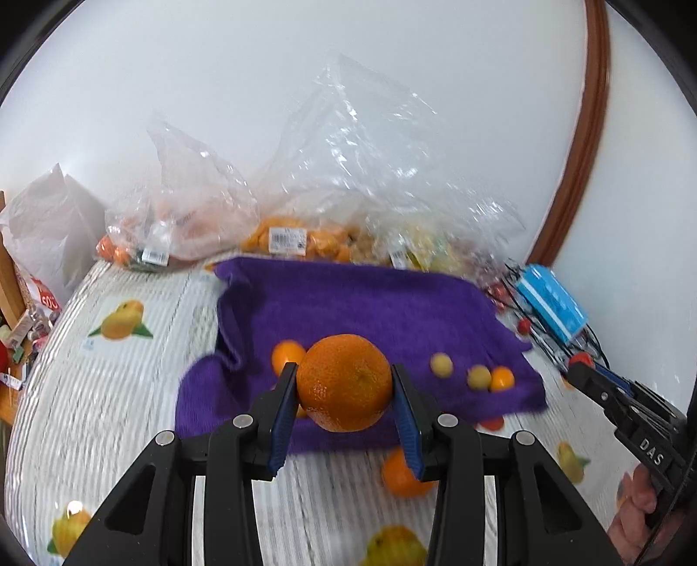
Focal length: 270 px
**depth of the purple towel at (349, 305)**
32.4 centimetres

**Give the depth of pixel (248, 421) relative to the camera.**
7.5 centimetres

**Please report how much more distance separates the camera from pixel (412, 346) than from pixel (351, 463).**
11.0 centimetres

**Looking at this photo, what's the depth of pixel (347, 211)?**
35.1 centimetres

